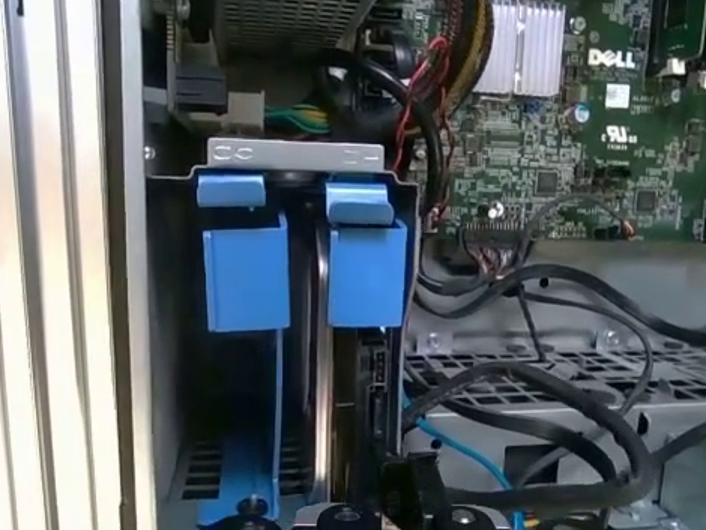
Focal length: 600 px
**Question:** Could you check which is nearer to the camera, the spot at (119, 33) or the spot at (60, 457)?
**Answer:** the spot at (119, 33)

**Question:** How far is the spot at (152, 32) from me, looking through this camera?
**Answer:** 14.5cm

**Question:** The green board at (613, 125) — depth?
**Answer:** 31.6cm

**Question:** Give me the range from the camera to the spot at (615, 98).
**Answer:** 31.4cm

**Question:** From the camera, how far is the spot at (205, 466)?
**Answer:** 22.4cm

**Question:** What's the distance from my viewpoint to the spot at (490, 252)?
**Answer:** 30.7cm

